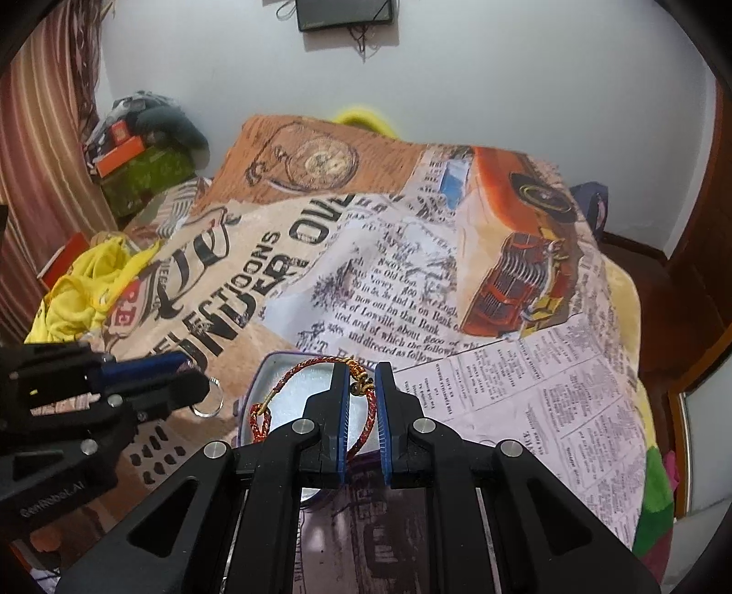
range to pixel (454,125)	102.7 centimetres.
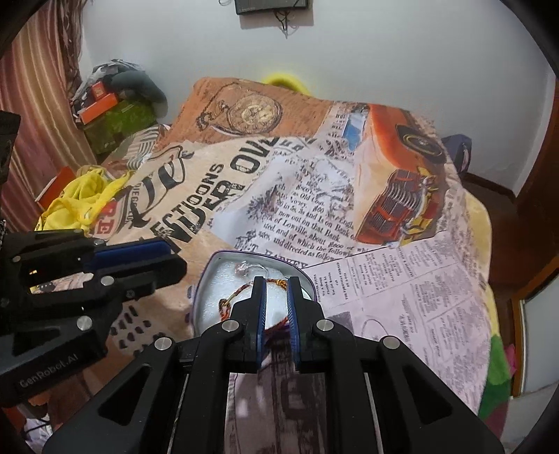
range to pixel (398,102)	95.1 centimetres.
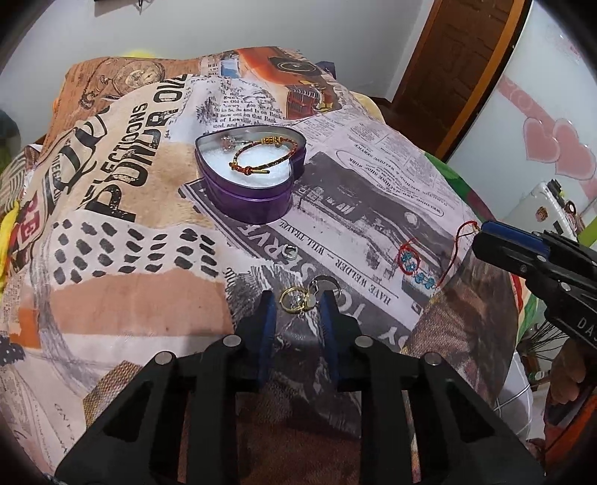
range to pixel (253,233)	16.7 centimetres.
